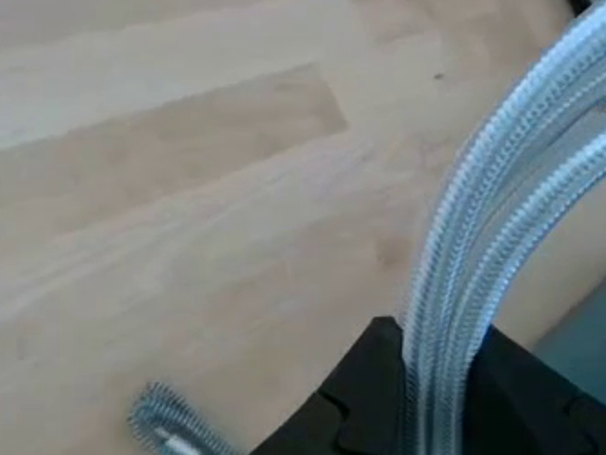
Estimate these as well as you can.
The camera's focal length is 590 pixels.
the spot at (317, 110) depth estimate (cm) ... 37.6
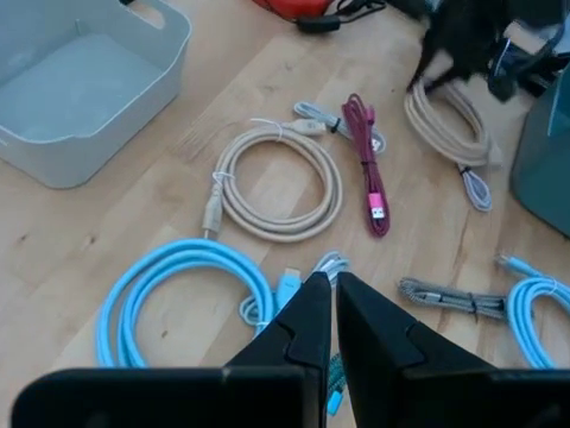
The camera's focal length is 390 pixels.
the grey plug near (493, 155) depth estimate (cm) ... 52.1
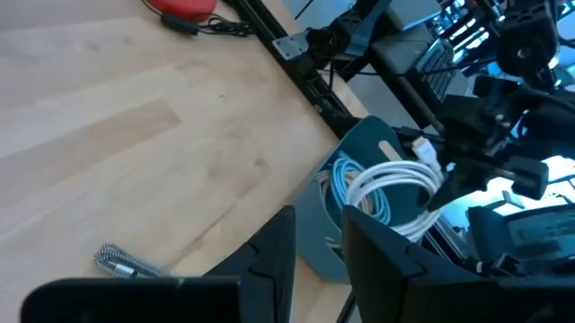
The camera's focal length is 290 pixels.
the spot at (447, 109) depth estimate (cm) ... 35.8
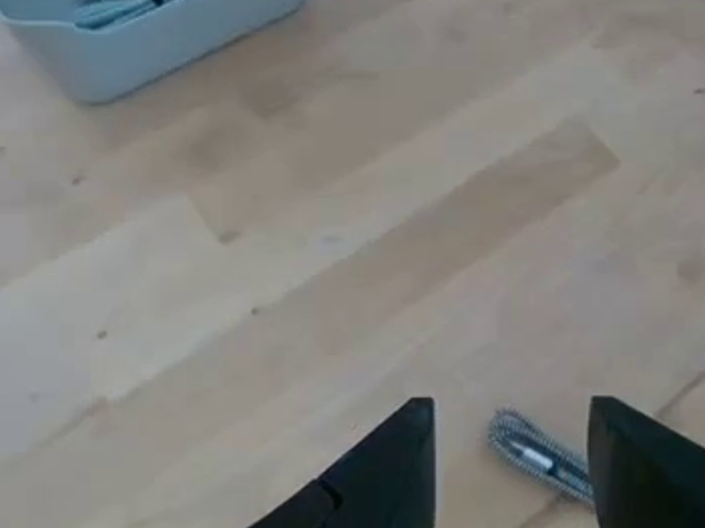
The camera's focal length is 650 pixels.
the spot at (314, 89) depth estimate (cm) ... 45.5
